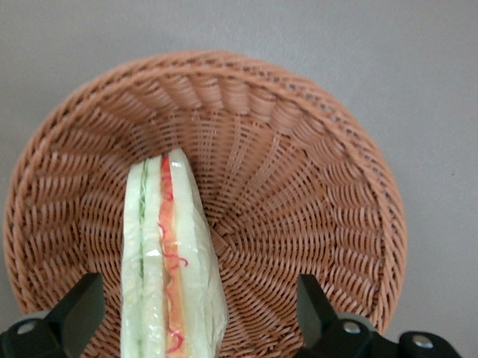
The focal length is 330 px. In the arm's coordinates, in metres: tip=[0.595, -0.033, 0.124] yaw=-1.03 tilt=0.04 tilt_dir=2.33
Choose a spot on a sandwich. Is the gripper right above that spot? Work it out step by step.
Sandwich: pixel (165, 262)
Spot straight below the gripper: (212, 234)
Error right in the image: about -0.026 m
Error up in the image: about -0.008 m
Image right, in the arm's axes = (cos(yaw), sin(yaw)) = (cos(-1.03), sin(-1.03)) = (0.515, -0.857)
Image up, in the arm's axes = (-sin(yaw), cos(yaw)) = (0.857, 0.515)
Move = error right * image right + error up * image up = -0.026 * (0.515, -0.857) + (-0.008) * (0.857, 0.515) = (-0.020, 0.018) m
Goal = tip + move = (0.595, -0.033) + (-0.020, 0.018) = (0.575, -0.015) m
Length of the move = sqrt((-0.020)^2 + 0.018^2) = 0.027 m
Lined up (within 0.02 m)? 0.027 >= 0.02, so no
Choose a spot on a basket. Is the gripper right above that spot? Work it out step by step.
Basket: pixel (309, 178)
Spot straight below the gripper: (212, 234)
Error right in the image: about 0.076 m
Error up in the image: about 0.029 m
Image right, in the arm's axes = (cos(yaw), sin(yaw)) = (cos(-1.03), sin(-1.03)) = (0.515, -0.857)
Image up, in the arm's axes = (-sin(yaw), cos(yaw)) = (0.857, 0.515)
Move = error right * image right + error up * image up = 0.076 * (0.515, -0.857) + 0.029 * (0.857, 0.515) = (0.064, -0.050) m
Goal = tip + move = (0.595, -0.033) + (0.064, -0.050) = (0.659, -0.083) m
Length of the move = sqrt(0.064^2 + (-0.050)^2) = 0.081 m
Lined up (within 0.02 m)? 0.081 >= 0.02, so no
